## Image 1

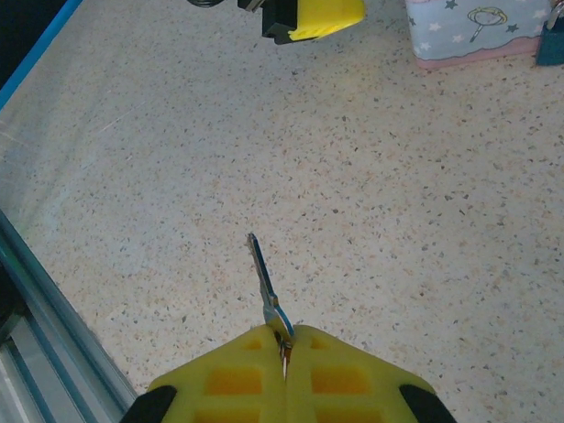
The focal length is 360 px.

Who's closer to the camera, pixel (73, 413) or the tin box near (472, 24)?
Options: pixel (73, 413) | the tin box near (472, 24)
the tin box near (472, 24)

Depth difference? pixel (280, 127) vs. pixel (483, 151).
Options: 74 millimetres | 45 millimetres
74 millimetres

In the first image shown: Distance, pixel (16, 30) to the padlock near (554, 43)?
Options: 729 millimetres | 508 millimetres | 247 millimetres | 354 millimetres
729 millimetres

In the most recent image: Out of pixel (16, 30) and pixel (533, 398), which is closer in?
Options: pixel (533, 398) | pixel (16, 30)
pixel (533, 398)

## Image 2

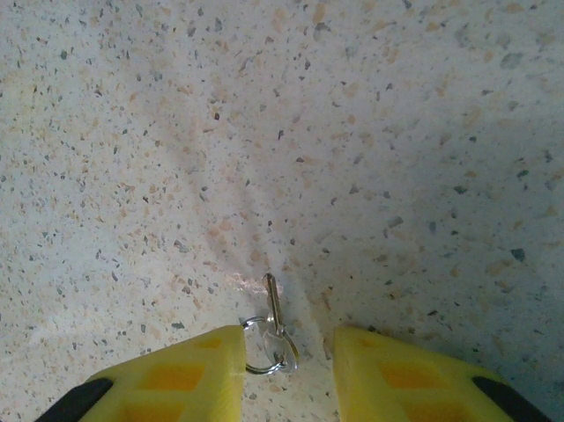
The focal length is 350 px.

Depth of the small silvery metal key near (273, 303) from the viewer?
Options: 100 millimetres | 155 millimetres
100 millimetres

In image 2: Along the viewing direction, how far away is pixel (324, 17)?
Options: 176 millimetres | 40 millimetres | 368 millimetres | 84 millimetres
84 millimetres

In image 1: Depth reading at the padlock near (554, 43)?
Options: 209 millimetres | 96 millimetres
209 millimetres

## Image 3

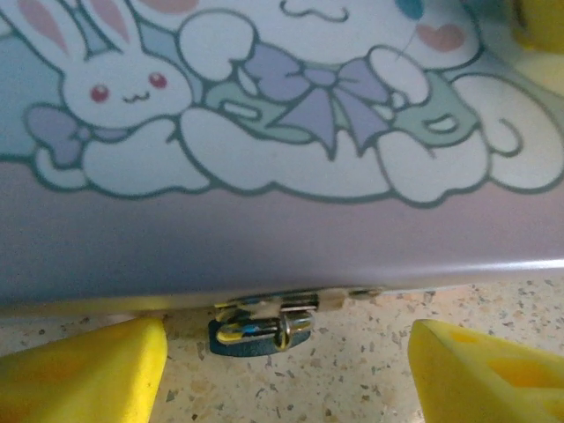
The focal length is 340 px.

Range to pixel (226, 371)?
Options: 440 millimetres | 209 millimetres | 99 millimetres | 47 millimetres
99 millimetres

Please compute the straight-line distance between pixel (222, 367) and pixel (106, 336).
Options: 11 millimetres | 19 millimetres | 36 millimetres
36 millimetres

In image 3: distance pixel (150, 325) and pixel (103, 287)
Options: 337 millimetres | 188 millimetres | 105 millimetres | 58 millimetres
58 millimetres

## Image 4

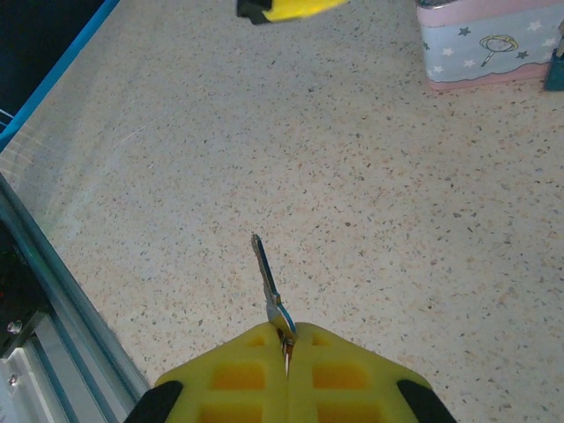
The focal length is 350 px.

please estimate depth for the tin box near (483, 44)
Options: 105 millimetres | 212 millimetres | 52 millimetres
212 millimetres

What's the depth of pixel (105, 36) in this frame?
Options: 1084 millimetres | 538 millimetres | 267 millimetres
538 millimetres

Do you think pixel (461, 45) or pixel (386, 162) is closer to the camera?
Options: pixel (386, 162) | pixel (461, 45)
pixel (461, 45)

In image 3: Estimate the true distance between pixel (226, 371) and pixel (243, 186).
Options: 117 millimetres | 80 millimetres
80 millimetres

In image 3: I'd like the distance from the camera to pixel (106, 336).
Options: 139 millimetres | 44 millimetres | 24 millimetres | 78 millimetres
78 millimetres

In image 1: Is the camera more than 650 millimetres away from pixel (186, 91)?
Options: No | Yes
No

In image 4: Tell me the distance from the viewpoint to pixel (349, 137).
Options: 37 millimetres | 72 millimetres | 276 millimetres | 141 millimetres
276 millimetres

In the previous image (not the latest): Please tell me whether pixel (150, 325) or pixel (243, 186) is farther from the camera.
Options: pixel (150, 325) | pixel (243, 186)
pixel (150, 325)

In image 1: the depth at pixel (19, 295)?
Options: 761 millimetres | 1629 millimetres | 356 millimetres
356 millimetres

